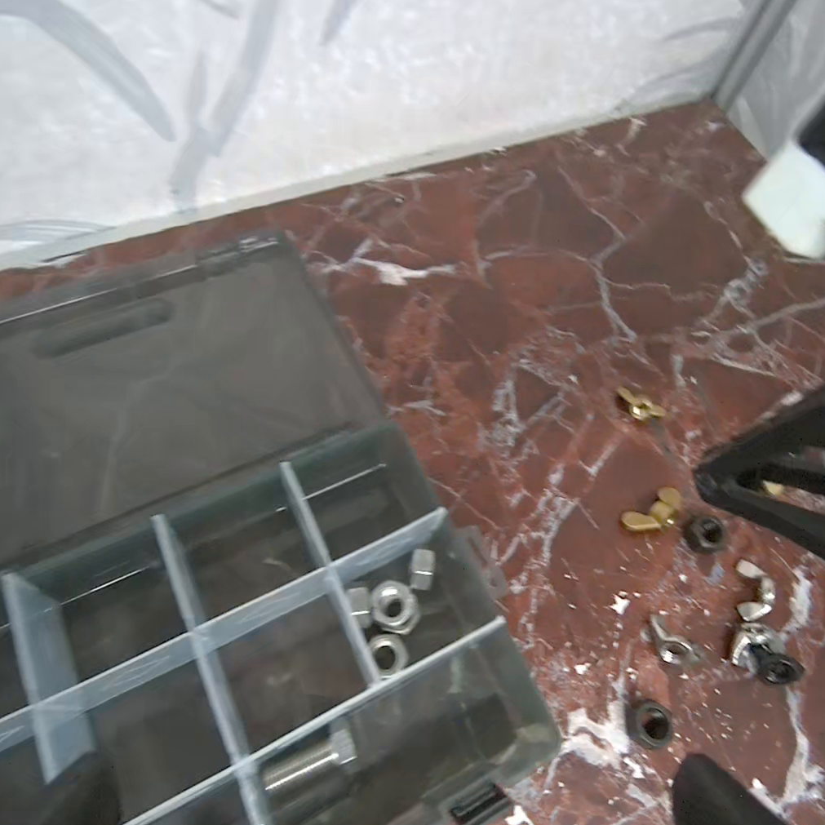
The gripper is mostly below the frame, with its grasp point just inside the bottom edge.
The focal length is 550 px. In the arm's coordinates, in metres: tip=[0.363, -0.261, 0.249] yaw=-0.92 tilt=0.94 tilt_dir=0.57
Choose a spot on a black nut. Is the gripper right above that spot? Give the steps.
Black nut: at (706, 534)
Spot straight below the gripper: (346, 783)
Error right in the image: about 0.247 m
Error up in the image: about 0.143 m
Image right, in the arm's axes = (cos(yaw), sin(yaw)) = (cos(-0.92), sin(-0.92)) = (0.606, -0.796)
Image up, in the arm's axes = (-sin(yaw), cos(yaw)) = (0.796, 0.606)
Move = error right * image right + error up * image up = 0.247 * (0.606, -0.796) + 0.143 * (0.796, 0.606) = (0.264, -0.110) m
Goal = tip + move = (0.363, -0.261) + (0.264, -0.110) = (0.627, -0.371) m
Distance to move = sqrt(0.264^2 + (-0.110)^2) = 0.286 m
Lined up (within 0.02 m)? 0.286 >= 0.02, so no
